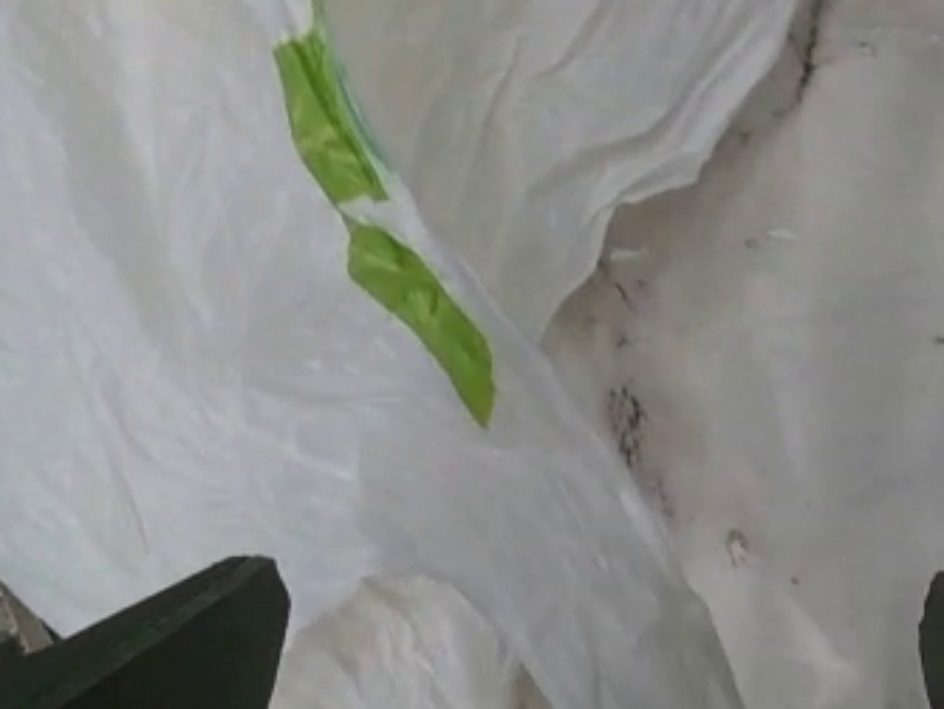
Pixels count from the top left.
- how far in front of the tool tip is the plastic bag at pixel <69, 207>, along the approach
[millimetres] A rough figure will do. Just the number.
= 88
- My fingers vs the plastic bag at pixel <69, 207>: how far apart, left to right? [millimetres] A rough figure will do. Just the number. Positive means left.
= +101
